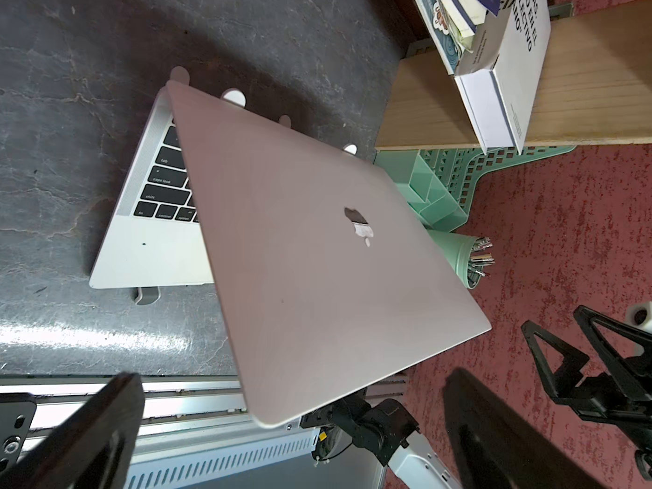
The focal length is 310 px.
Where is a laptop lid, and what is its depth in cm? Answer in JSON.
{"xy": [346, 299], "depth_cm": 19.3}
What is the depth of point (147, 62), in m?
0.341
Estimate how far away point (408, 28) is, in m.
0.693
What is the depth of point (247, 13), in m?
0.419
